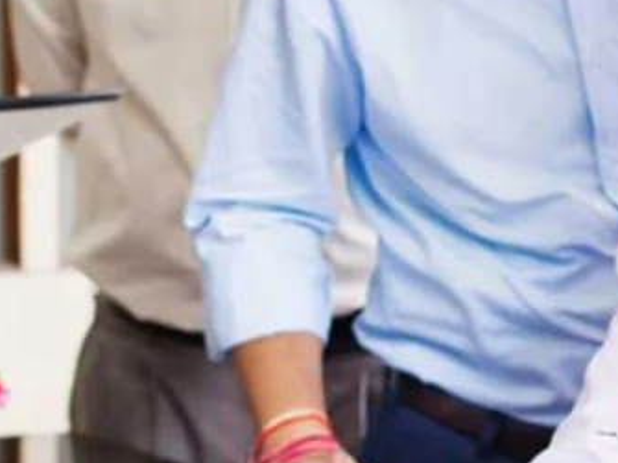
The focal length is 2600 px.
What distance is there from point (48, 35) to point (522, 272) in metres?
1.34

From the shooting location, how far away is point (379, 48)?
259 cm

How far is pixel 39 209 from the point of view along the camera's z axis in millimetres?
4665

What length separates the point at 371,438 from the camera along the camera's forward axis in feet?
8.76

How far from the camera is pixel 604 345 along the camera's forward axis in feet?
7.25

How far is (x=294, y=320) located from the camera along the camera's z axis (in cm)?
258

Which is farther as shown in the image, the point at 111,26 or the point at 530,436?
the point at 111,26

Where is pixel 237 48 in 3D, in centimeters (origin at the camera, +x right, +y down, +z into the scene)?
(-7, -19, 266)

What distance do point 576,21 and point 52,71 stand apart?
4.53 ft

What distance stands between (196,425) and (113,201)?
1.30 feet

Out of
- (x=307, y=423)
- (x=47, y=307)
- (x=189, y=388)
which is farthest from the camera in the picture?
(x=47, y=307)

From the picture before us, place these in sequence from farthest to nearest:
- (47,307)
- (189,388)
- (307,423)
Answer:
(47,307)
(189,388)
(307,423)

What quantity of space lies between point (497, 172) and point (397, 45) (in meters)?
0.16

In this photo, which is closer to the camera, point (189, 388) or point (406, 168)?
point (406, 168)

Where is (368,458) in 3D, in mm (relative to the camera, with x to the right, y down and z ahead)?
(60, 230, 2651)

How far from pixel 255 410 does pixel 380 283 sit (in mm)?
223

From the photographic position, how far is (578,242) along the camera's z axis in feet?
8.36

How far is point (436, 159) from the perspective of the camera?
2.58 m

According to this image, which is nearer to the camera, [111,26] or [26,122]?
[26,122]

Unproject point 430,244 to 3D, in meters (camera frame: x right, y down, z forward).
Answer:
(0.12, 0.01, 2.60)

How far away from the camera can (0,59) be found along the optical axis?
15.0 ft

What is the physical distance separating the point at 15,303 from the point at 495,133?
223cm

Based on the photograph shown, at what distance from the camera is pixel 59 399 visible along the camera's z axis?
15.7ft
